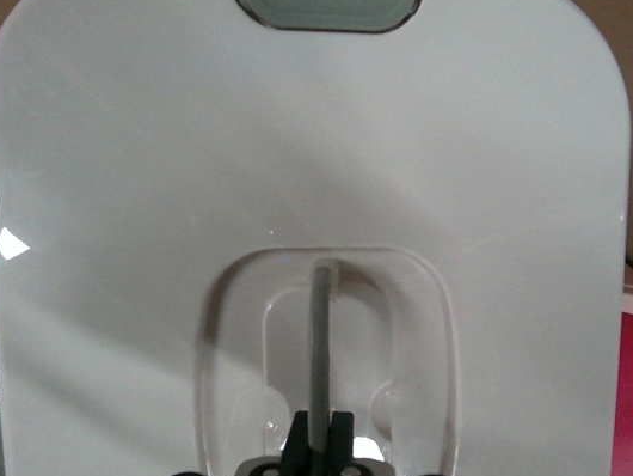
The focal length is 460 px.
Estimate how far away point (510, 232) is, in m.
0.18
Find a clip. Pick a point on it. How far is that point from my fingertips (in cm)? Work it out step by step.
Where the fingertips would meet: pixel (322, 454), depth ≈ 16.4 cm
Clip: pixel (324, 5), depth ≈ 15.9 cm
Forward = object depth - fingertip depth = 15.9 - 16.4 = -0.5 cm
Right of the fingertips ≈ 0.1 cm
Down from the fingertips ≈ -15.7 cm
Distance = √(forward² + right² + down²) = √((-0.5)² + 0.1² + (-15.7)²) = 15.7 cm
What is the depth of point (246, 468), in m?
0.13
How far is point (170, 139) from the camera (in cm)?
16.6
